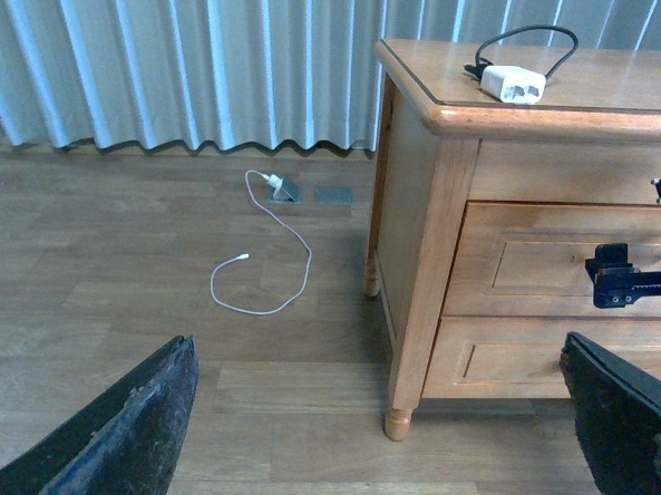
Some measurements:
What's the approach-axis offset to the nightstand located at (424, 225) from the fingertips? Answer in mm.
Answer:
338mm
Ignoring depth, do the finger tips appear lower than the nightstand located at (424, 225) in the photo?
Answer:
yes
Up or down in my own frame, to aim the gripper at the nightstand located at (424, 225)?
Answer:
down
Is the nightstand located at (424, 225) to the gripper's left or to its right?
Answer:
right
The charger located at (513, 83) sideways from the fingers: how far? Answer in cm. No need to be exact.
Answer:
15cm to the right
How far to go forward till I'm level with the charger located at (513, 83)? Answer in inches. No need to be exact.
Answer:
13in
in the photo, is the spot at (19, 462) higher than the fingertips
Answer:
no
